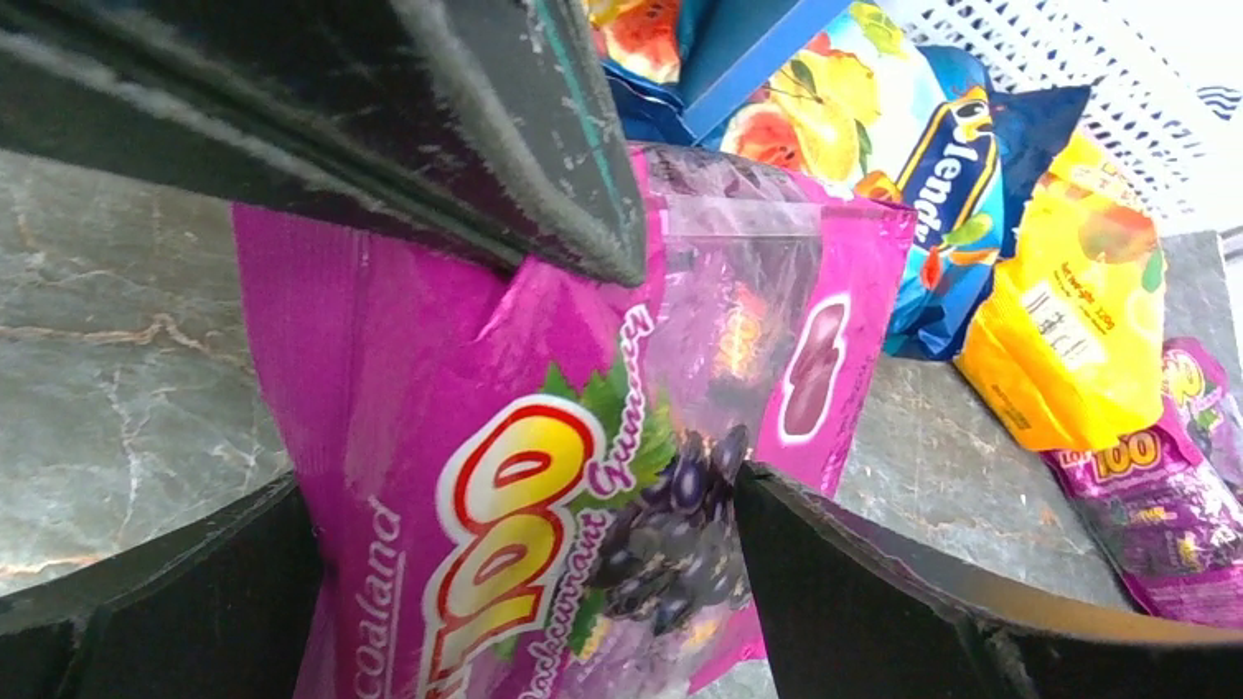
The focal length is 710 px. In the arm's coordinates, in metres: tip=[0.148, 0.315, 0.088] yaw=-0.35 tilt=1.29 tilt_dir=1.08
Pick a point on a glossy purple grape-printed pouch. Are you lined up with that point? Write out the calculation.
Glossy purple grape-printed pouch: at (526, 412)
Going straight down, the gripper lands at: (532, 478)
Gap right in the image ≈ -0.024 m
Gap up in the image ≈ -0.004 m
Image right, in the arm's axes = (cos(yaw), sin(yaw)) = (cos(-0.35), sin(-0.35)) = (0.939, -0.343)
Image up, in the arm's axes = (-sin(yaw), cos(yaw)) = (0.343, 0.939)
Move = gap right × image right + gap up × image up = -0.024 × (0.939, -0.343) + (-0.004) × (0.343, 0.939) = (-0.024, 0.004) m
Target = tip + move = (0.148, 0.315) + (-0.024, 0.004) = (0.124, 0.319) m
Distance to move = √((-0.024)² + 0.004²) = 0.024 m
Lined up (within 0.02 m)? 0.024 ≥ 0.02, so no
